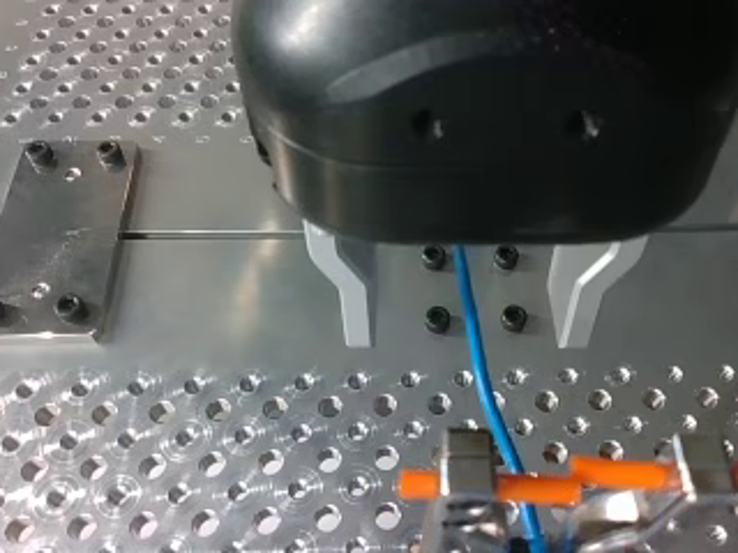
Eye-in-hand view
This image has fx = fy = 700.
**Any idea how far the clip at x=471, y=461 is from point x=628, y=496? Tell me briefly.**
Roughly 27 millimetres.

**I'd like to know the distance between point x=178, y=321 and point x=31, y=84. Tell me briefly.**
161 millimetres or so.

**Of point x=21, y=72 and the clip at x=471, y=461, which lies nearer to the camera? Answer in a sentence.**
The closer one is the clip at x=471, y=461.

